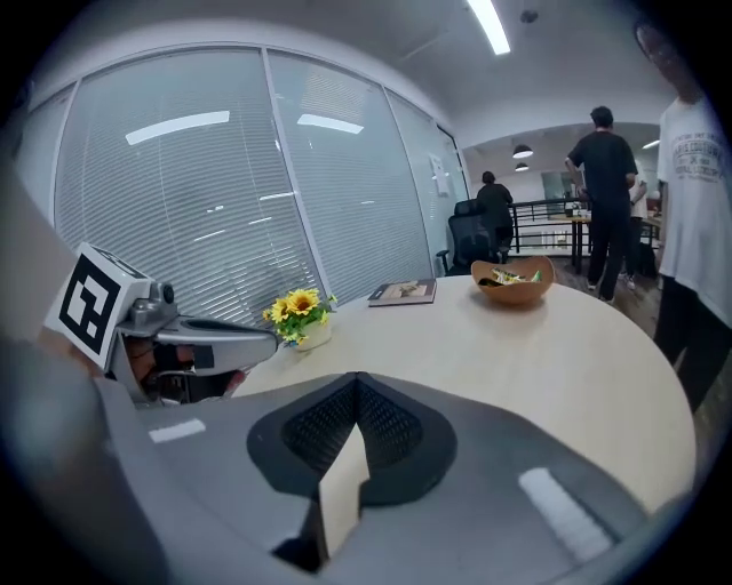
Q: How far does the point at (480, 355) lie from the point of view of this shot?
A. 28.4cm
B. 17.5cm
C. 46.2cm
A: A.
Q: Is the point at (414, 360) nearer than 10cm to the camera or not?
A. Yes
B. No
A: B.
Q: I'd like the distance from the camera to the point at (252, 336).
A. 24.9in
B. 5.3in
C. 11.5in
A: B.
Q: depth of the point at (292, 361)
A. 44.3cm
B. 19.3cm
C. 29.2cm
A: A.
